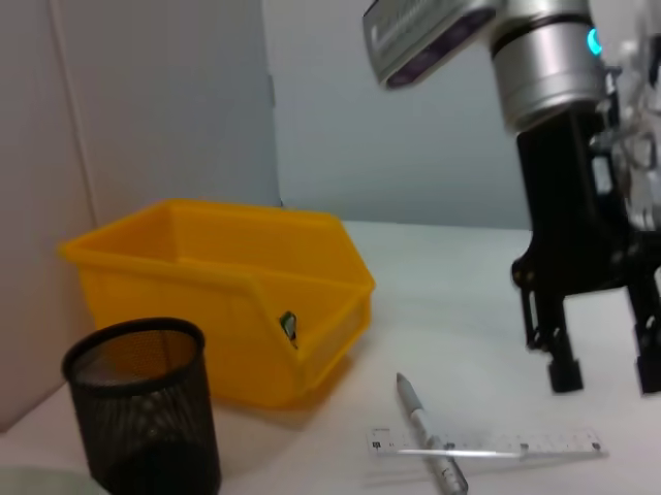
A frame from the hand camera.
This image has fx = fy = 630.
Question: What is the distance between the surface at x=261, y=262 and the surface at x=38, y=399, measured point to point? Roughly is fine.
Answer: Approx. 217 mm

Question: which of the surface at x=191, y=395 and the surface at x=76, y=29 does the camera see from farther away
Answer: The surface at x=76, y=29

Question: What depth does the camera see the surface at x=261, y=262 at? Roughly is fine.
Answer: Approx. 585 mm

